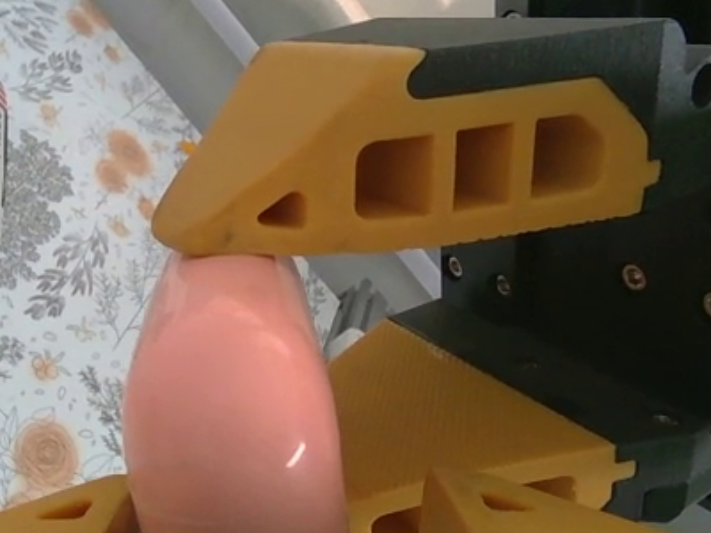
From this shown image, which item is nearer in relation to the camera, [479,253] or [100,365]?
[479,253]

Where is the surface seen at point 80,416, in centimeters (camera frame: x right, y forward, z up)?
(-16.2, 39.8, -8.9)

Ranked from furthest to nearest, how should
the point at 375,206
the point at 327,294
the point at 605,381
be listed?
1. the point at 327,294
2. the point at 605,381
3. the point at 375,206

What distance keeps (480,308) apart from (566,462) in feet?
0.166

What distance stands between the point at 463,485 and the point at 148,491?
3.8cm

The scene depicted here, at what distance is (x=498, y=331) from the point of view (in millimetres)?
155

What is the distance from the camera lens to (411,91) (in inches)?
3.24

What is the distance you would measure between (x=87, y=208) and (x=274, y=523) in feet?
1.539

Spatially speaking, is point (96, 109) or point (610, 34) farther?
point (96, 109)

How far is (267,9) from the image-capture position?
0.729 m

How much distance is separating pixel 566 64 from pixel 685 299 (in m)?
0.054

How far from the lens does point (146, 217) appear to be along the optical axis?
0.543 m

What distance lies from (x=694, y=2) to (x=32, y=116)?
18.75 inches

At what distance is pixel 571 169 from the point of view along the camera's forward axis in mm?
97

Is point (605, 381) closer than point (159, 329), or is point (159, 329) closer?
point (159, 329)

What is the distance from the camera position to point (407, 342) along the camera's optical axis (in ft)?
0.498

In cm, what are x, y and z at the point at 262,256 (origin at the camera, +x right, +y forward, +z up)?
(-1.2, 8.6, 0.1)

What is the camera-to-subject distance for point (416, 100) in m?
0.083

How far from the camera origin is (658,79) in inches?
3.67

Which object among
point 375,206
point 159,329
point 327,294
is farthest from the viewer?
point 327,294

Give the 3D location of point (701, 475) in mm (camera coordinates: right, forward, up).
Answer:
(58, 126, -35)

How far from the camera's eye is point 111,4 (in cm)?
74.2
